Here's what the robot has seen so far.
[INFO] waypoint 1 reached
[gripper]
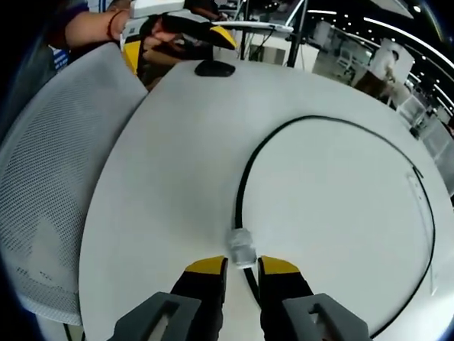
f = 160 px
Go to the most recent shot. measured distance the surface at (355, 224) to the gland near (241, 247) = 14 centimetres
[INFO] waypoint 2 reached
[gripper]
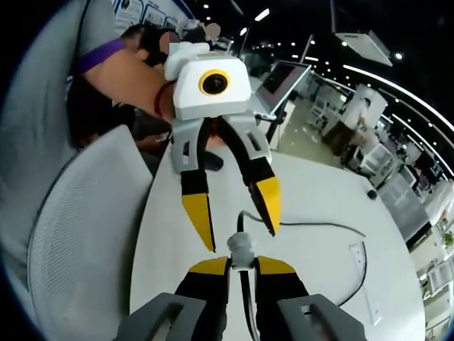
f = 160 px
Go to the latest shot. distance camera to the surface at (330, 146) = 314 centimetres
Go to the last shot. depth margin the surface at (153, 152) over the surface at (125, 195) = 48 centimetres
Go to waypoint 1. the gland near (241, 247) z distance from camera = 11 centimetres
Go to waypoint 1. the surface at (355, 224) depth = 14 centimetres
